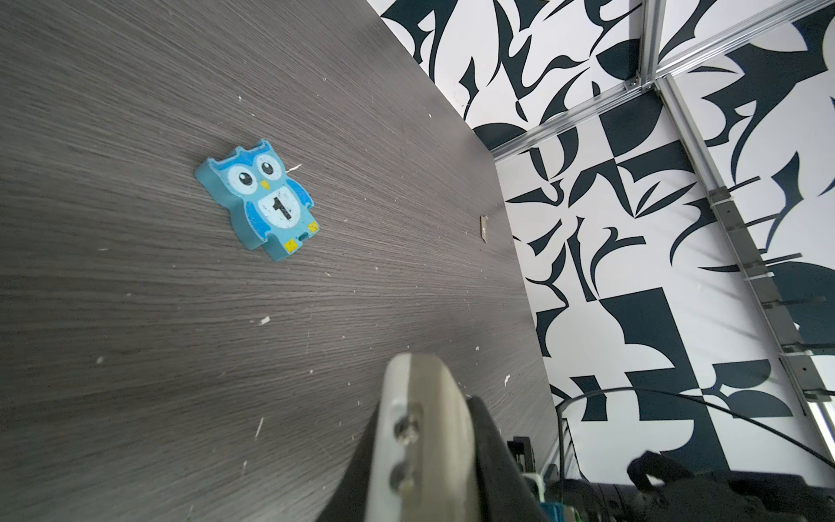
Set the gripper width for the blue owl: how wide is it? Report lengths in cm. About 4.6 cm.
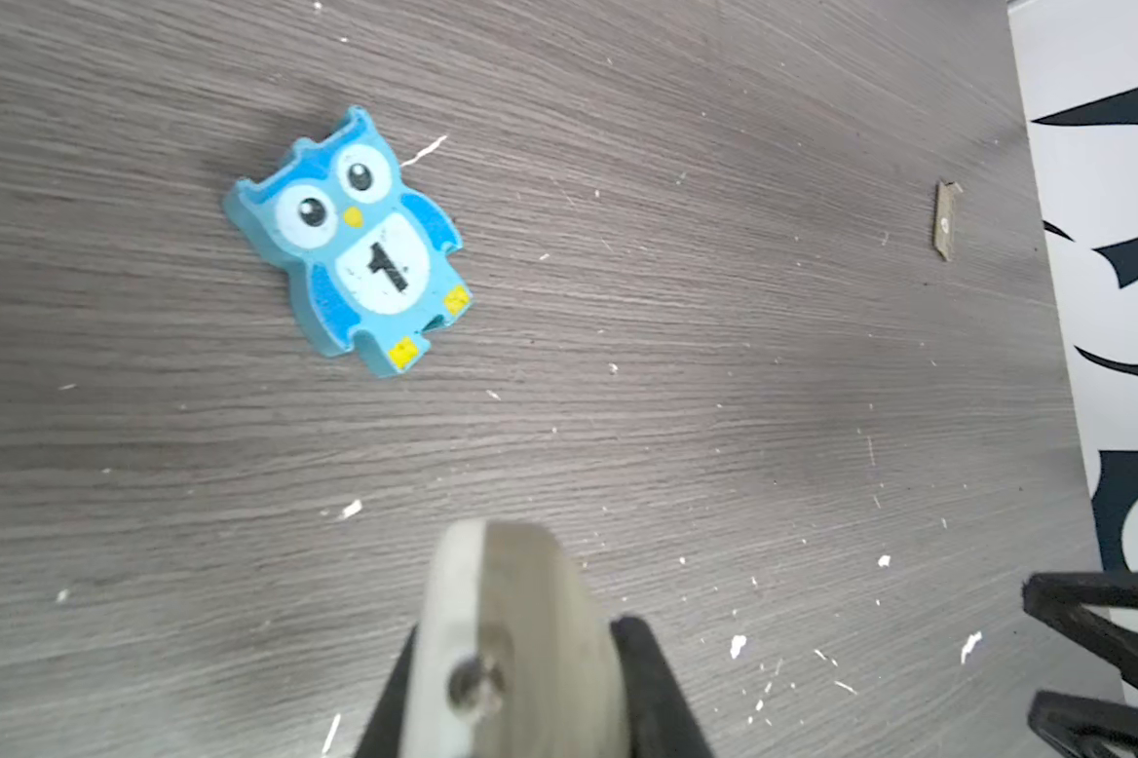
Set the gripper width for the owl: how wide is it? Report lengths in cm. About 5.3 cm.
